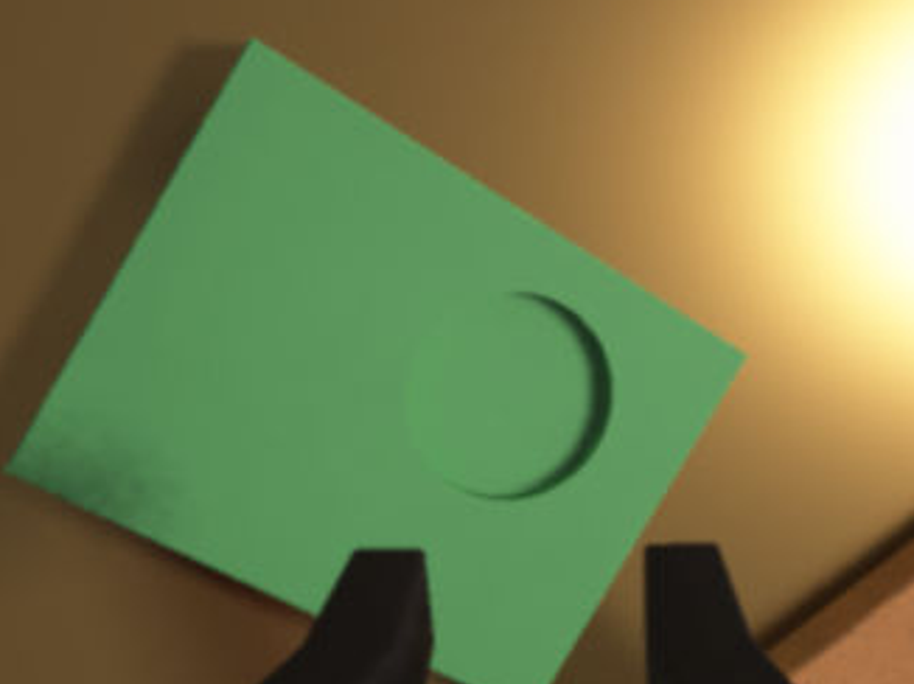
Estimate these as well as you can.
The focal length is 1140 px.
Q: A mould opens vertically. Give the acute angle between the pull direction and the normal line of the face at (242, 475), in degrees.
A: 0°.
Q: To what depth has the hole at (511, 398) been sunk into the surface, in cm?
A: 0.4 cm.
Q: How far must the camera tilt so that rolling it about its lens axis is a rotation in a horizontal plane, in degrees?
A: 13°.
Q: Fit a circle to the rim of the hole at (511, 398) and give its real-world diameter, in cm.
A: 4.1 cm.
